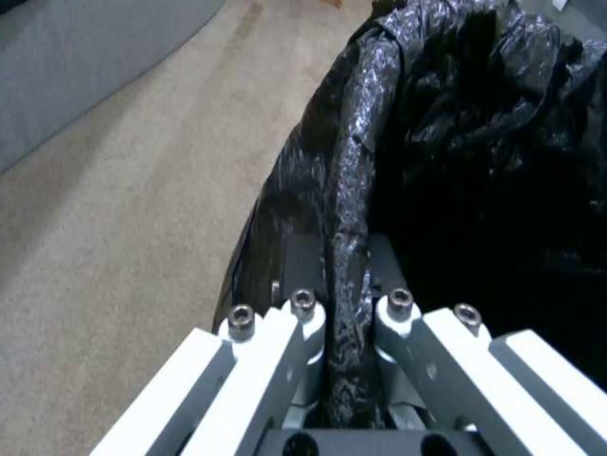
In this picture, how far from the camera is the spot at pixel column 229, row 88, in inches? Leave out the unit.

30.1

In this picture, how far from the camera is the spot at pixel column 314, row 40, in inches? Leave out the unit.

40.4

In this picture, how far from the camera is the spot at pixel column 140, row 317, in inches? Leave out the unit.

16.8

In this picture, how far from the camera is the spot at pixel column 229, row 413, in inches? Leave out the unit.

2.4

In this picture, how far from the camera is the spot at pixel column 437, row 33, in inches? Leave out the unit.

5.2

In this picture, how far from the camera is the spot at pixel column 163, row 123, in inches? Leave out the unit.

25.4

